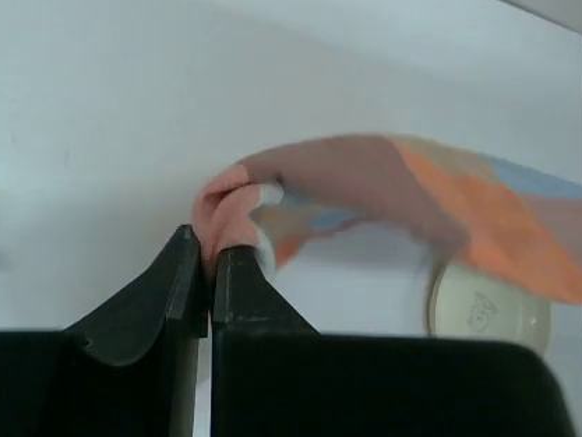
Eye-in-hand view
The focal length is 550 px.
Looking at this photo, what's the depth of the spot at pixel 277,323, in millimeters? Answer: 85 millimeters
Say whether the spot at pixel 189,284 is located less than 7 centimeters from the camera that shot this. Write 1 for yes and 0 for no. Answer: 0
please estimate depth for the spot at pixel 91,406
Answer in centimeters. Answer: 5 centimeters
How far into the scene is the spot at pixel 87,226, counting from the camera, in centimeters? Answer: 47 centimeters
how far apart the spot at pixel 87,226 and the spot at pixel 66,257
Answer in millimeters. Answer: 32 millimeters
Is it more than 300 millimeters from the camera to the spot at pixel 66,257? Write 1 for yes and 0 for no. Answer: 1
